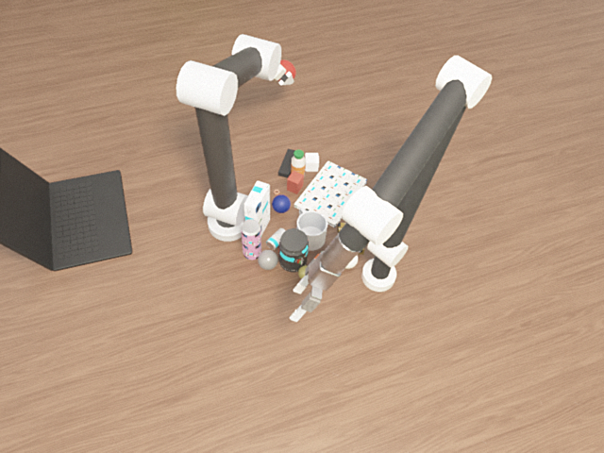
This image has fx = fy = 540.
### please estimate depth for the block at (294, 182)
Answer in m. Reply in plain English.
Its depth is about 1.65 m.

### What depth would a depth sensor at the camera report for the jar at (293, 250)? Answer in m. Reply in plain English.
Looks like 1.44 m.

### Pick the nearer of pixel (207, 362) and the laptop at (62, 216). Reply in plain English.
It's pixel (207, 362).

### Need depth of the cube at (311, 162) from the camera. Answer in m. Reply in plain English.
I'd say 1.72 m.

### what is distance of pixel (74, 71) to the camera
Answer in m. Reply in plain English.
1.98 m or so.

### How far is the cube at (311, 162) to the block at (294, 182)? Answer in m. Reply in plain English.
approx 0.11 m

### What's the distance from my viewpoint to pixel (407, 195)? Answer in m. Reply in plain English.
The depth is 1.24 m.

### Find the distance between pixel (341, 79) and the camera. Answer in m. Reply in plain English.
The camera is 2.02 m from pixel (341, 79).

